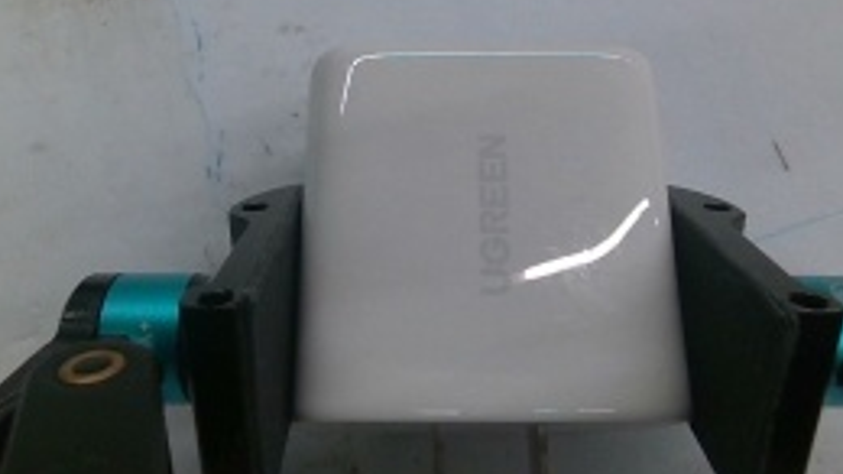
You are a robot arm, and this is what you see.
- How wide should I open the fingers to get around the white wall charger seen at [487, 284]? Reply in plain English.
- I'd say 1.6 inches.
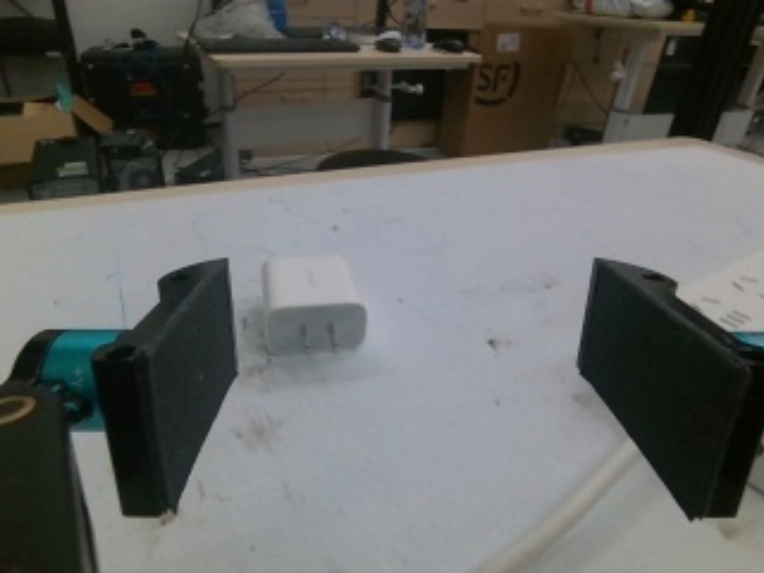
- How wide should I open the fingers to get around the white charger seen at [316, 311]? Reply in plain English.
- I'd say 1.7 inches.
